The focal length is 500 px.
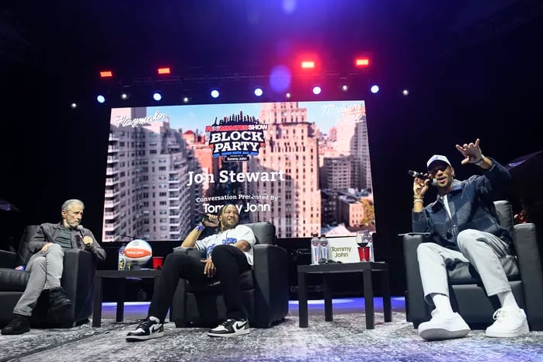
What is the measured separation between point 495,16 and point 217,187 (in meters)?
3.88

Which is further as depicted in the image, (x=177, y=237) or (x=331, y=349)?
(x=177, y=237)

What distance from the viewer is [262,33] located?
21.7 feet

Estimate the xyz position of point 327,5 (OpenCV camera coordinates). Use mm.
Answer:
(688, -2156, 6228)

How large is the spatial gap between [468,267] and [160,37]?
5172mm

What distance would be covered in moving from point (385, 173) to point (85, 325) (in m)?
4.15

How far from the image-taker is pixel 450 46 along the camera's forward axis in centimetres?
639

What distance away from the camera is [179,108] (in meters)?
6.40

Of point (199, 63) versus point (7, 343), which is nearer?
point (7, 343)

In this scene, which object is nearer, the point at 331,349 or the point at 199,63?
the point at 331,349

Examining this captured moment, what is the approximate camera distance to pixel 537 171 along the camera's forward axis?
21.0 feet

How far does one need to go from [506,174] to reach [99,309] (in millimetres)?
2822

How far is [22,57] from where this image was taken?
648 cm

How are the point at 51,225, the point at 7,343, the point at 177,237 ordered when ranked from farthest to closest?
the point at 177,237
the point at 51,225
the point at 7,343

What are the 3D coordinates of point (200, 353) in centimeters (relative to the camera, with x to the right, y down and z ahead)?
(-32, 79, 229)

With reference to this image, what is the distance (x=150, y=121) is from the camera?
6403 mm

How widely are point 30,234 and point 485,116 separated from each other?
533 centimetres

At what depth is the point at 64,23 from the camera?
6300mm

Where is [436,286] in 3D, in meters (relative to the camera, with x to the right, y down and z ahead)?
(0.86, 0.55, 2.63)

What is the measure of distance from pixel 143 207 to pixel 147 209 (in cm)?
6

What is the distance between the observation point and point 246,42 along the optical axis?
22.0 ft

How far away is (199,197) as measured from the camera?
6.23 metres

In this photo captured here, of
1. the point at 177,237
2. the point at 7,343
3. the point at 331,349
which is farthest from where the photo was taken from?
the point at 177,237
